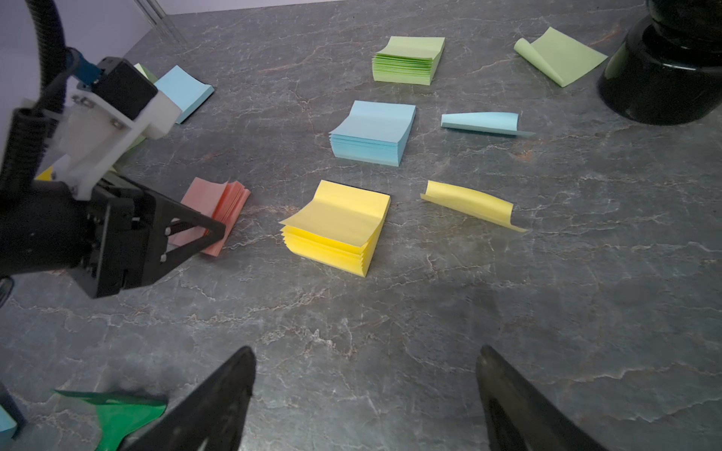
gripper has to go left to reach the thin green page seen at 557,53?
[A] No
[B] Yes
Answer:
[A]
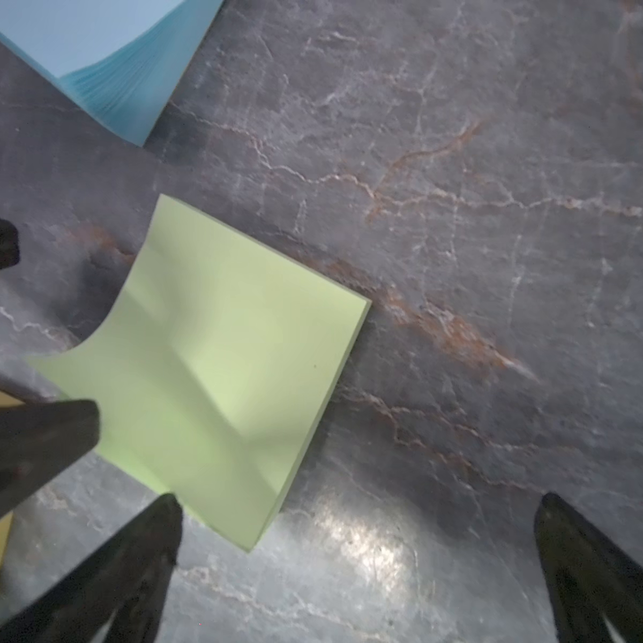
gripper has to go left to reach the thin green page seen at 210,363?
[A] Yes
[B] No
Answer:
[A]
